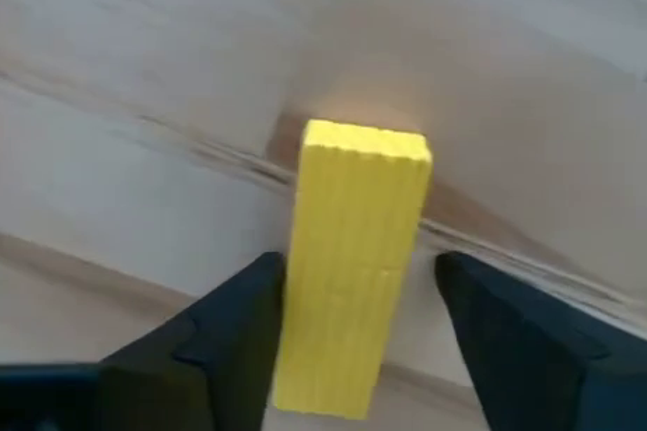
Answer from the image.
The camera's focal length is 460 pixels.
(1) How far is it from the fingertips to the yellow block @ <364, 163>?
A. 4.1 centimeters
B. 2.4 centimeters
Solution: A
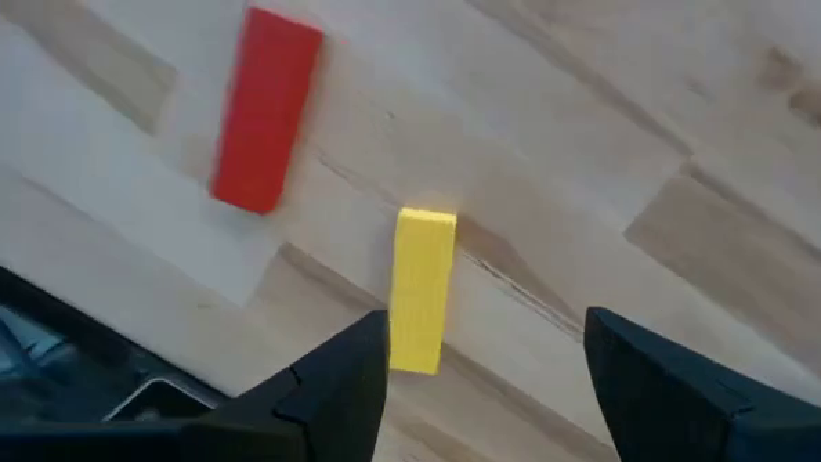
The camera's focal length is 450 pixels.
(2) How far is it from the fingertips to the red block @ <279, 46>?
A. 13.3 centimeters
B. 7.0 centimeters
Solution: A
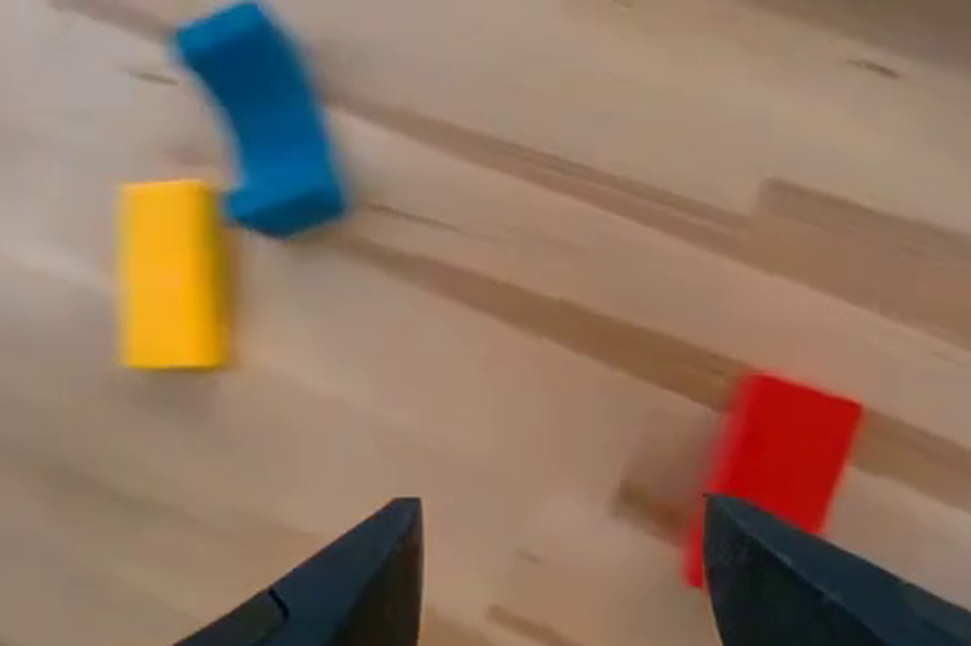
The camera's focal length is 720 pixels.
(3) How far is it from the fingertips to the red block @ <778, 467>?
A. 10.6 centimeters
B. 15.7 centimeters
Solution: A
